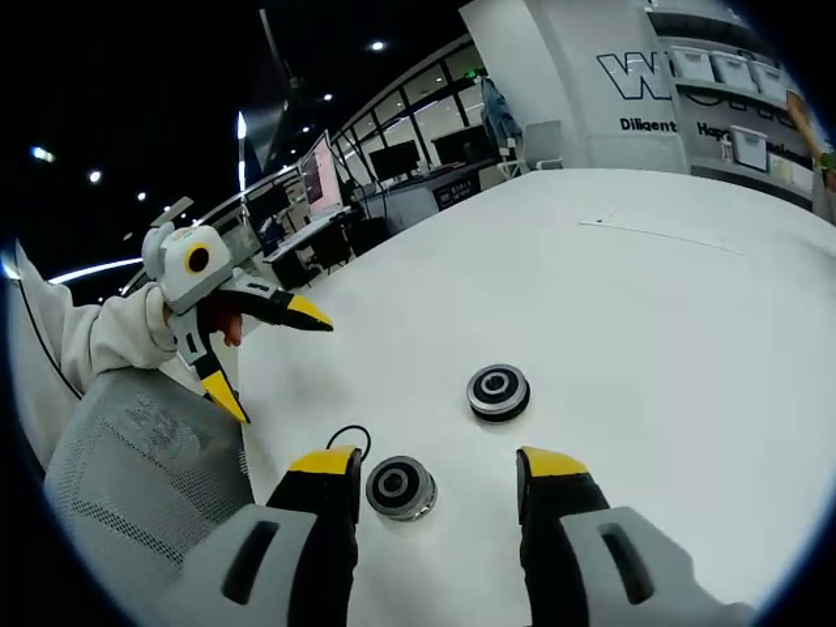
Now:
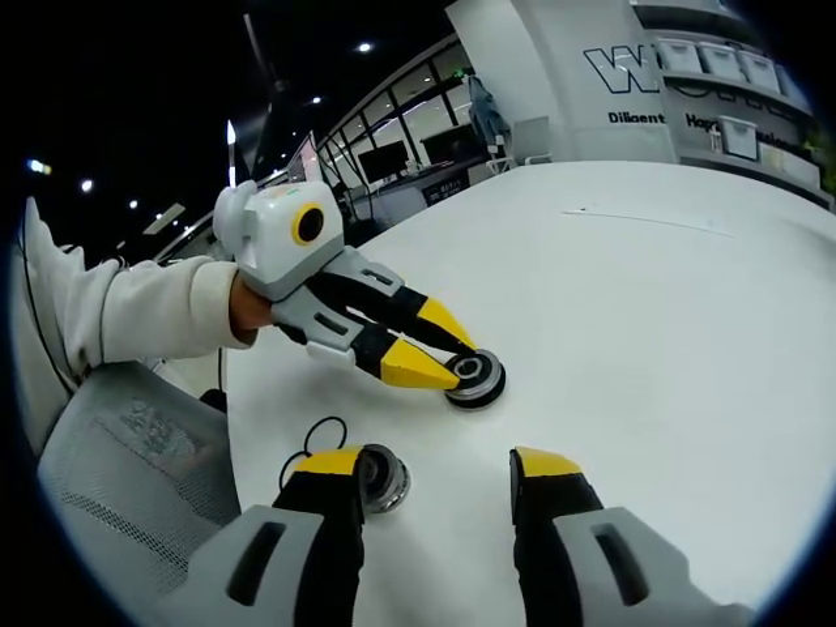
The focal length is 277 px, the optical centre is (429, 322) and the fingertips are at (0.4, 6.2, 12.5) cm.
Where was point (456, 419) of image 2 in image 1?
[480, 432]
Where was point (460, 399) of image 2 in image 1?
[486, 413]
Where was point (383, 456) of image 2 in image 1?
[413, 468]
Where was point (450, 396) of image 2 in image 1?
[476, 410]
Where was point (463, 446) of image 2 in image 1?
[487, 458]
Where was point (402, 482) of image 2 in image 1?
[431, 494]
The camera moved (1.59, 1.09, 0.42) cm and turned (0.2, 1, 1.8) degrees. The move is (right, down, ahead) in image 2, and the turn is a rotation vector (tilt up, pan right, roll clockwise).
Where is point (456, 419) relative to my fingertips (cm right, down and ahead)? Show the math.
Same point in image 1: (480, 432)
Lens distortion: too large to triangulate
Depth by eye: about 17.2 cm
Right of the camera: about 1.8 cm
Down from the camera: about 6.3 cm
From the fingertips = (right, down, depth) - fingertips = (1.8, 6.3, 17.2) - (0.4, 6.2, 12.5) = (1.4, 0.1, 4.7) cm
Between the fingers? no
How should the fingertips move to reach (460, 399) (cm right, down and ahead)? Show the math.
Same point in image 1: (486, 413)
Lens distortion: small
Without the rotation = (486, 413) rotated by (-0.2, -1, -1.8) degrees = (484, 412)
Disparity in x = 484 - 460 = 24 px
Pixels from centre = 484 - 429 = 55 px
Depth = (focal length * move right - pixels from centre * move ahead) / disparity = (277 * 1.59 - 55 * 0.42) / 24 = (440.43 - 23.1) / 24 = 417.33 / 24 = 17.4 cm
Right of the camera: about 2.0 cm
Down from the camera: about 5.0 cm
From the fingertips = (right, down, depth) - fingertips = (2.0, 5.0, 17.4) - (0.4, 6.2, 12.5) = (1.6, -1.2, 4.9) cm
Between the fingers? no
